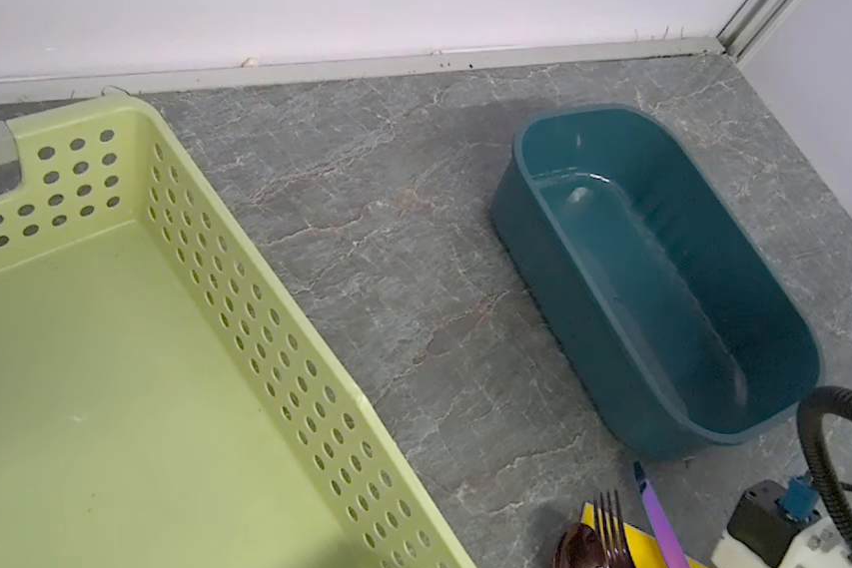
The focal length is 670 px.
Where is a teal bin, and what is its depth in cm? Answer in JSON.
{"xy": [677, 326], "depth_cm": 51.3}
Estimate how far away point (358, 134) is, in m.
0.50
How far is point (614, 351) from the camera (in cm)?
41.0
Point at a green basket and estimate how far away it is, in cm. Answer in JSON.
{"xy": [32, 480], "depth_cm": 31.6}
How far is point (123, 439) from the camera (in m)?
0.34
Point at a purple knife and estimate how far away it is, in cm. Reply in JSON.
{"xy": [651, 501], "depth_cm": 43.1}
